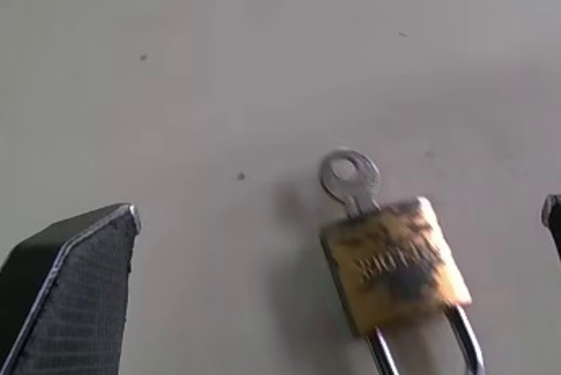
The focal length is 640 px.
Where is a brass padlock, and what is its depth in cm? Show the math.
Pixel: (389, 260)
Opposite edges: (343, 301), (452, 259)
Apparent size = √((452 − 343)² + (301 − 259)²) = 117 px
Actual size ≈ 2.3 cm
Depth = focal length × actual size ÷ apparent size = 640 × 2.3 ÷ 117 = 12.6 cm
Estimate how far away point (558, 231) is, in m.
0.099
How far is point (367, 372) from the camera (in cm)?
12.2
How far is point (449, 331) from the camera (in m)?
0.123
